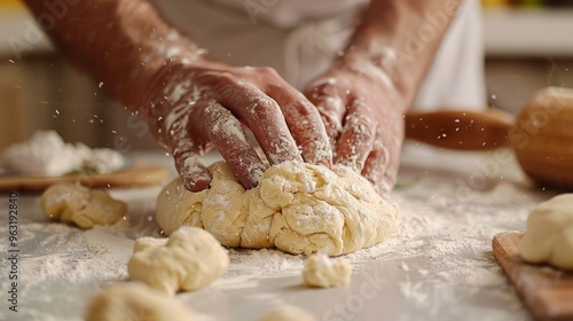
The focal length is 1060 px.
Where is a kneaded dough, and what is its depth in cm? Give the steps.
Pixel: (284, 210)
Edge pixels: (158, 205), (397, 214)
Size in pixels = sqrt((397 - 158)**2 + (214 - 205)**2) = 239 px
Real size ~ 23.0 cm
Distance = focal length * real size / size in pixels = 1060 * 23.0 / 239 = 102.0 cm
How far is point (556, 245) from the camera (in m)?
0.916
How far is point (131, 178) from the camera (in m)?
1.385
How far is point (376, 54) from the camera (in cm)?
130.7
